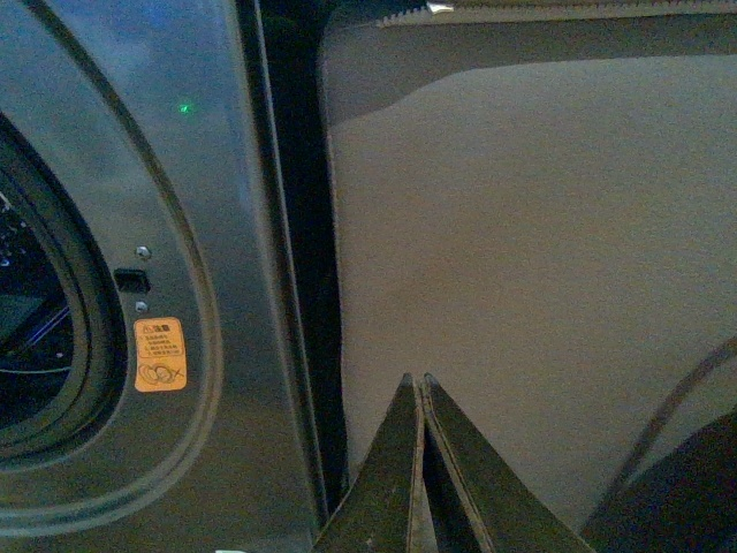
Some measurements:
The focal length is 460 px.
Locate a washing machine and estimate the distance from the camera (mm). (x=219, y=206), 244 mm
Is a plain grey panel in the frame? yes
